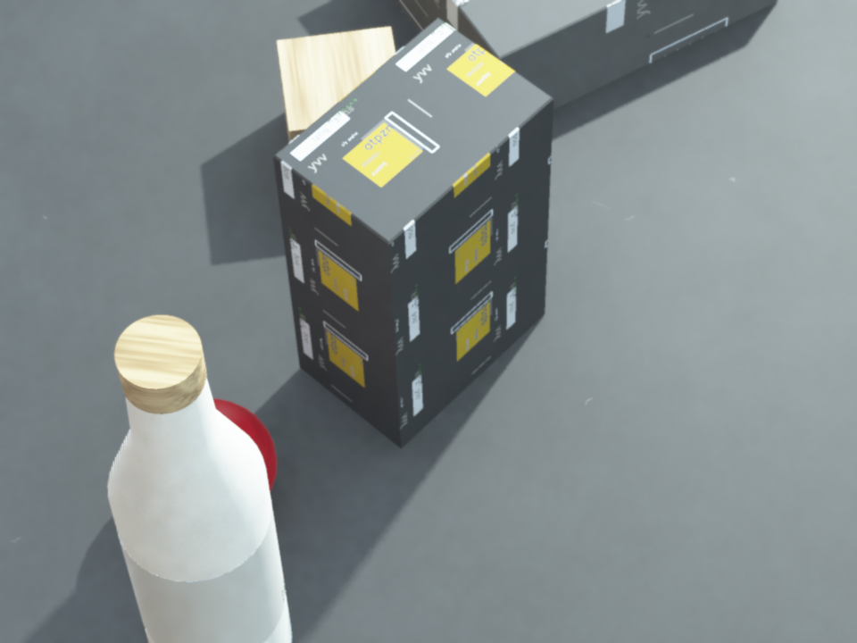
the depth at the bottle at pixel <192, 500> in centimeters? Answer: 84.7
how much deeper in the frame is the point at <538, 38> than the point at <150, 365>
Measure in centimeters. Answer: 29.6
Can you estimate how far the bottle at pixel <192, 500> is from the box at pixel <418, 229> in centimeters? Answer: 15.0
